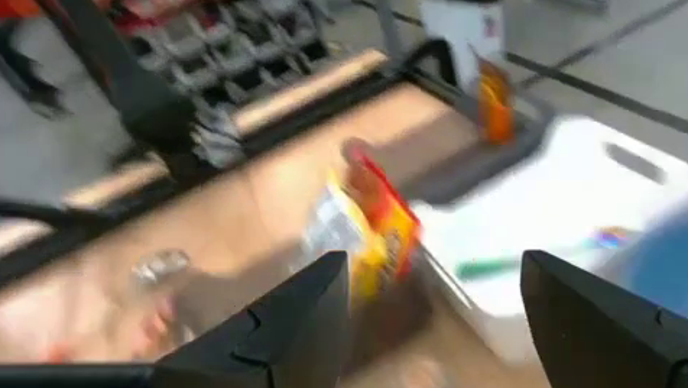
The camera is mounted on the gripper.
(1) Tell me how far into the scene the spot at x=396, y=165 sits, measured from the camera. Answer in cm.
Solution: Approximately 54.3cm
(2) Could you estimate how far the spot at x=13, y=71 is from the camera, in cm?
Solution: Approximately 352.0cm
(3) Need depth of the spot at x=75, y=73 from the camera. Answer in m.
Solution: Approximately 2.512m
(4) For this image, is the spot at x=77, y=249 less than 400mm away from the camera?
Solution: Nope
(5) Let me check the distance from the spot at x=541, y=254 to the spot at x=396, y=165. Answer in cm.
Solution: Approximately 44.7cm
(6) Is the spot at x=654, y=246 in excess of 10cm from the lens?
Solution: Yep
